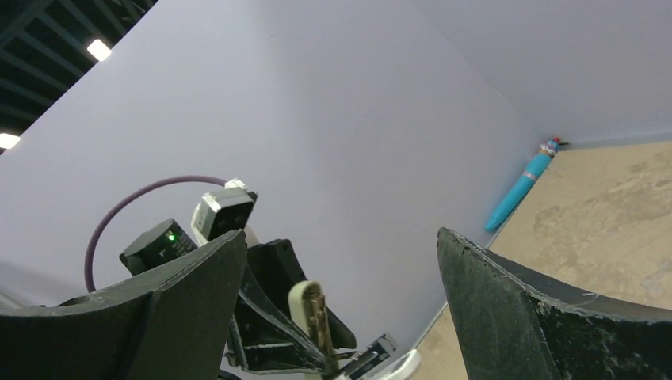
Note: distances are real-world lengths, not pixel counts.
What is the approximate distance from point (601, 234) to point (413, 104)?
466 mm

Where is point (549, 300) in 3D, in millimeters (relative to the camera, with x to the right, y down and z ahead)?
(45, 23, 74)

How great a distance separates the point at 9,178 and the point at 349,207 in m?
0.682

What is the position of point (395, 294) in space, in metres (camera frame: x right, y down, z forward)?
(0.129, 0.243, 0.842)

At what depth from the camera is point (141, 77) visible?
27.55 inches

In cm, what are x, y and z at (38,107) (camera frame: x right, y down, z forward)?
(-230.8, -66.4, 258.1)

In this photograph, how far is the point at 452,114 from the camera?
851 millimetres

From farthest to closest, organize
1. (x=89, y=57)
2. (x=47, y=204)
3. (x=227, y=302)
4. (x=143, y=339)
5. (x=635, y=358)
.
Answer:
1. (x=89, y=57)
2. (x=47, y=204)
3. (x=227, y=302)
4. (x=143, y=339)
5. (x=635, y=358)

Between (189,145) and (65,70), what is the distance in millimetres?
2777

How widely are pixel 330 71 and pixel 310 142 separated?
0.169m

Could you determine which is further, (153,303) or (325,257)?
(325,257)

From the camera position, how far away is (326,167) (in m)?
0.791

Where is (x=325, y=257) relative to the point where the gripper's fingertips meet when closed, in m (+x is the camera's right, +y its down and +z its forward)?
(-0.038, 0.120, 0.653)

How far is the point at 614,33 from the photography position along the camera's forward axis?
55.8cm

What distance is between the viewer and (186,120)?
723 millimetres

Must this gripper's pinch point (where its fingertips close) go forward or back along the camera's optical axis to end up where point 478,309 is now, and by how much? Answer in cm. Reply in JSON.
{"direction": "back", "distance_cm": 4.5}

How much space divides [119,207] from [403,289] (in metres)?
0.658

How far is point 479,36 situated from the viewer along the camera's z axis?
2.499 feet

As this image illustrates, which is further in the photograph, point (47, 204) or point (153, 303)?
point (47, 204)

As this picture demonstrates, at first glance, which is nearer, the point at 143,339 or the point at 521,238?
the point at 143,339

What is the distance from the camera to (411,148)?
833mm

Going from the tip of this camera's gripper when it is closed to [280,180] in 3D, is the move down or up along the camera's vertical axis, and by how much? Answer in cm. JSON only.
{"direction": "up", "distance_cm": 5.7}

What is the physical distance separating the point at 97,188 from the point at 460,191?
0.816m

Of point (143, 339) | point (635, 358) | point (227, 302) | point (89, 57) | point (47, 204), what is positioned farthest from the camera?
point (89, 57)

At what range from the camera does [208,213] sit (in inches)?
11.61

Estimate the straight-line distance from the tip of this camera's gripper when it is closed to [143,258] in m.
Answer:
0.261

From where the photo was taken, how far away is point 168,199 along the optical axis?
72.0 centimetres
